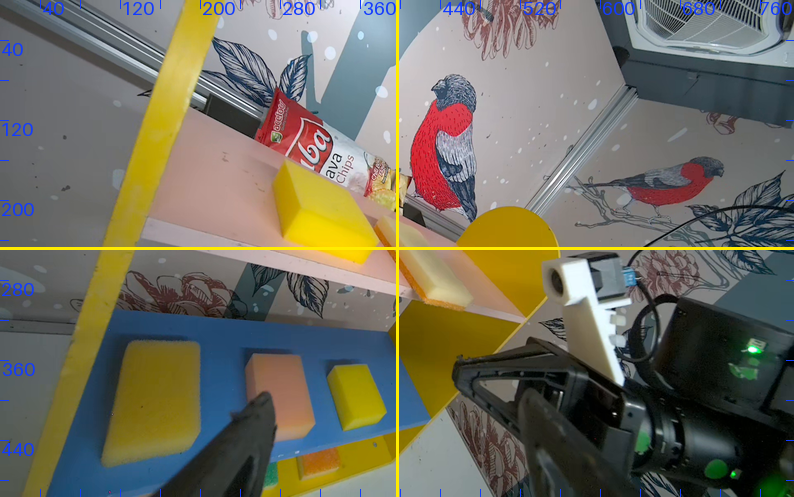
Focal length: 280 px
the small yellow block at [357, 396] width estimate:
2.9in
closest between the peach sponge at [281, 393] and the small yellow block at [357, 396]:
the peach sponge
